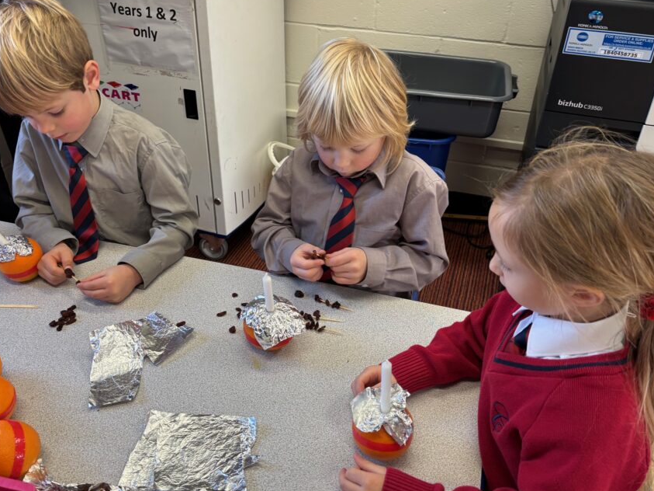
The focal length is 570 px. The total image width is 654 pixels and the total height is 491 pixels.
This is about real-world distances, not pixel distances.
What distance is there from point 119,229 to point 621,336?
110 cm

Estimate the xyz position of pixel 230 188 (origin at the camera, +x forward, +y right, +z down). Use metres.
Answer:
(2.24, -0.38, -0.23)

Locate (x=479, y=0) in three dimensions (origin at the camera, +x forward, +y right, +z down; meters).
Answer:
(2.23, 0.60, -0.97)

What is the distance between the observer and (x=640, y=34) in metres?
1.58

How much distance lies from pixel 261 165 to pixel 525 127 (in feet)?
3.79

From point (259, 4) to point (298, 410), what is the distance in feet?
5.78

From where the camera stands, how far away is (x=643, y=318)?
0.69 m

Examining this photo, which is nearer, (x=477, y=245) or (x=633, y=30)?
(x=633, y=30)

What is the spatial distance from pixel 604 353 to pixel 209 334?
61 centimetres

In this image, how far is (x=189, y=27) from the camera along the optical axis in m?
1.86

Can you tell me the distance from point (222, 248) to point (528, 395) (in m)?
1.79

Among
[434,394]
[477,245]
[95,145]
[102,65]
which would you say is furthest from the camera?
[477,245]

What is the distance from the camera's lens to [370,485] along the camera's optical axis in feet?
2.32

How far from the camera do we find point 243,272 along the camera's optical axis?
1.14 metres

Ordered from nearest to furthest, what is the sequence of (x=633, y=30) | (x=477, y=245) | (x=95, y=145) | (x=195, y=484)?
(x=195, y=484), (x=95, y=145), (x=633, y=30), (x=477, y=245)

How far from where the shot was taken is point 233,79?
2.07 m

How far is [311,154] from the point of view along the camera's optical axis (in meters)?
1.25

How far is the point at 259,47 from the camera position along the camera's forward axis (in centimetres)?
223

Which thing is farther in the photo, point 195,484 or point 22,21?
point 22,21

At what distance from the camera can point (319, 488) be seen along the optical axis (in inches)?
29.0

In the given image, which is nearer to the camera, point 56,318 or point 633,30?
point 56,318

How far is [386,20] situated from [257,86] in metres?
0.62

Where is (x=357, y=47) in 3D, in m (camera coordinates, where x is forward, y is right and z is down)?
(1.13, 0.06, -0.40)
